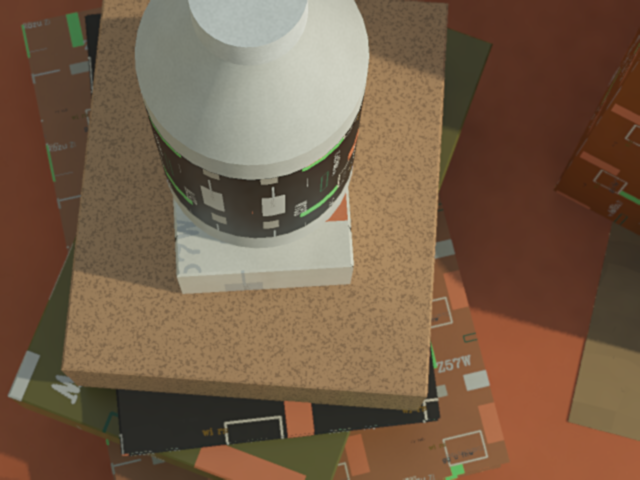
Prompt: Where along the depth axis is point (387, 11), counting from the camera?
Response: 55.0 cm

Prompt: Where along the depth axis is point (50, 140), counting from the camera?
Response: 63.0 cm

Prompt: Where along the depth axis is point (478, 104), counting from the camera?
Response: 66.6 cm

Prompt: Where along the depth axis is point (354, 423), counting from the camera?
Response: 55.7 cm

Prompt: Where along the depth axis is point (281, 213), counting from the camera?
Response: 45.4 cm

